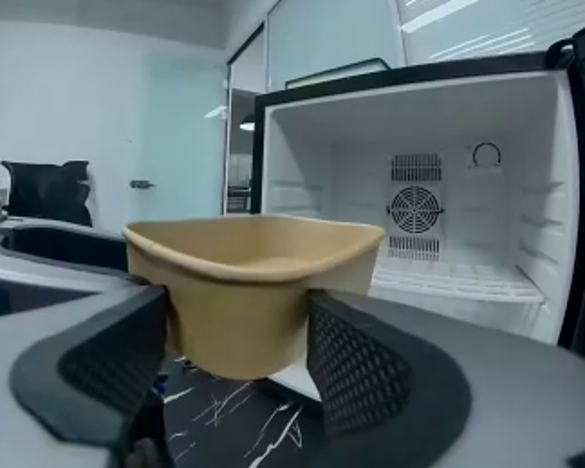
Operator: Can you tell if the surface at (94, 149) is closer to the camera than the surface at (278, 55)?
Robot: No
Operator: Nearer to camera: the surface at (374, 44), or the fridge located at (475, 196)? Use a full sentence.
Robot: Between the surface at (374, 44) and the fridge located at (475, 196), the one more in the foreground is the fridge located at (475, 196).
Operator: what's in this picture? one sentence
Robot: a tan container in front of a small fridge with a white interior, in a room with pale walls and glass panels.
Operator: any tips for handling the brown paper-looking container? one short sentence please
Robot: hold it gently and keep it level so the thin sides don't get crushed.
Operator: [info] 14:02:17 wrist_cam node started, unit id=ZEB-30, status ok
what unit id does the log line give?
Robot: ZEB-30
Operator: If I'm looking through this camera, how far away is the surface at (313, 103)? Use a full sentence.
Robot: Measured from the camera, the surface at (313, 103) is 0.34 meters away.
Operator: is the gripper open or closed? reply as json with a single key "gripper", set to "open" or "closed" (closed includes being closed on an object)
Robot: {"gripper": "closed"}
